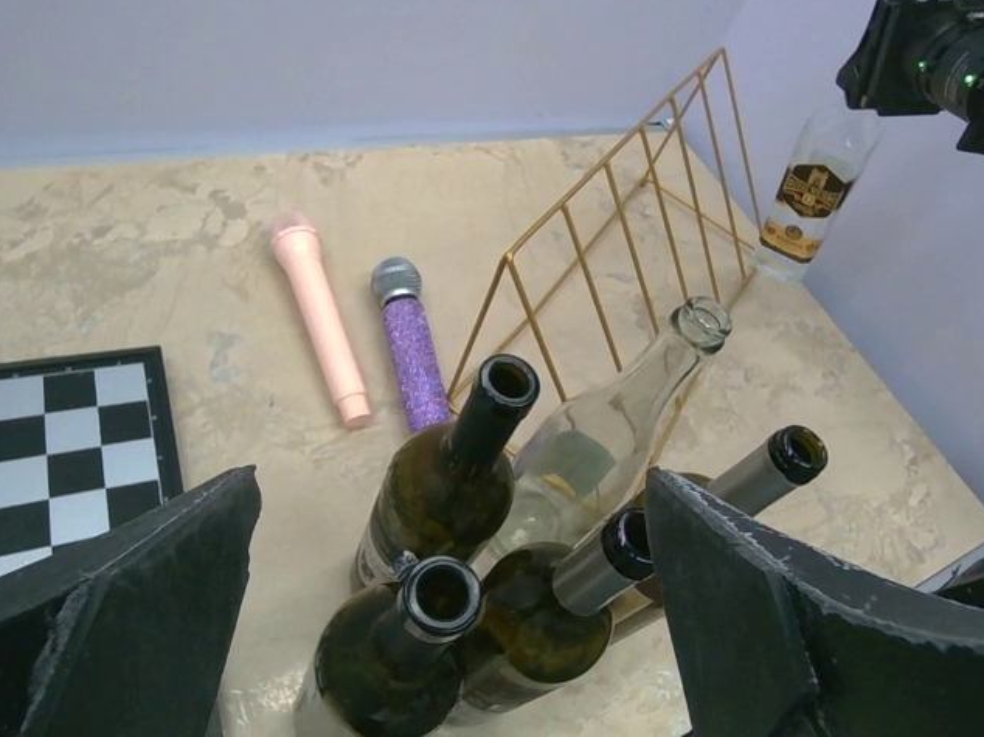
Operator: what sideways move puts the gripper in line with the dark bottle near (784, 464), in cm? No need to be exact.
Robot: right 16
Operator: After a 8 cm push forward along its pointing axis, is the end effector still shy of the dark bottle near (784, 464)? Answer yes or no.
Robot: Yes.
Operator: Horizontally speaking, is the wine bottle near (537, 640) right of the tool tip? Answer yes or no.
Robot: Yes.
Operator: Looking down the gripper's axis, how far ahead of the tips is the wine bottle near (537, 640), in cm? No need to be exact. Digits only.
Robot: 4
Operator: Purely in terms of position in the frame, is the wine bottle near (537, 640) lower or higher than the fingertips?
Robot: Lower.
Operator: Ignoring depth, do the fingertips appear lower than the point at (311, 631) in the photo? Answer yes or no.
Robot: No.
